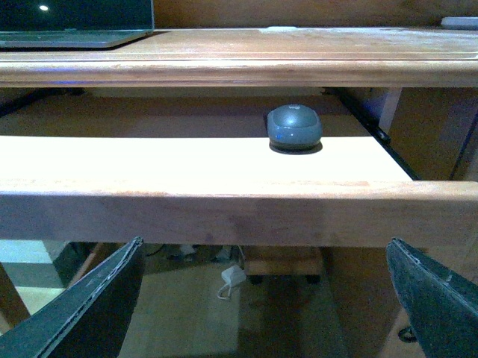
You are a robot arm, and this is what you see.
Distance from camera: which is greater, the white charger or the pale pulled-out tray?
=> The white charger is more distant.
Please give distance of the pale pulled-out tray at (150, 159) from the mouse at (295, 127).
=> About 145 mm.
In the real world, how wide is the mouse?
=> It measures about 55 mm.
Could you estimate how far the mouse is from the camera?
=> Somewhere near 288 mm.
